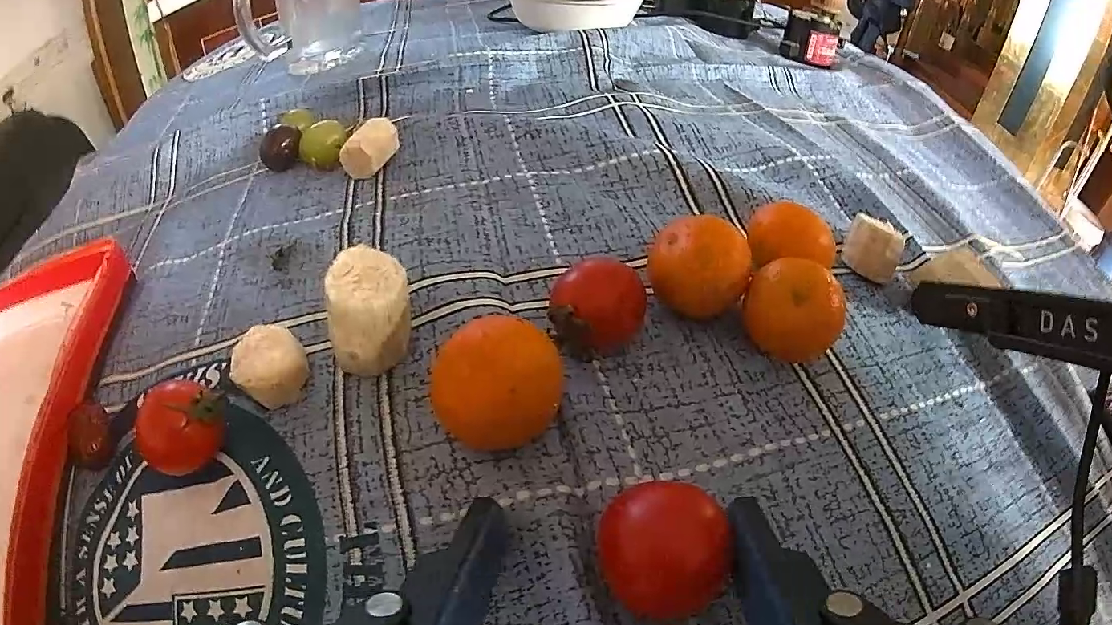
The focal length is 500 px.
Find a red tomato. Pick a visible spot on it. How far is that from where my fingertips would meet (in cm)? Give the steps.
Where the fingertips would meet: at (612, 509), depth ≈ 13.1 cm
Red tomato: at (662, 536), depth ≈ 10.0 cm
Ahead = object depth − fingertip depth = 10.0 − 13.1 = -3.1 cm
Right of the fingertips ≈ 1.1 cm
Down from the fingertips ≈ -0.2 cm
Straight-line distance = √(ahead² + right² + down²) = √((-3.1)² + 1.1² + (-0.2)²) = 3.3 cm
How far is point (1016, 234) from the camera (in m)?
0.257
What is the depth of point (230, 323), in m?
0.153
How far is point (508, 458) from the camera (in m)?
0.135
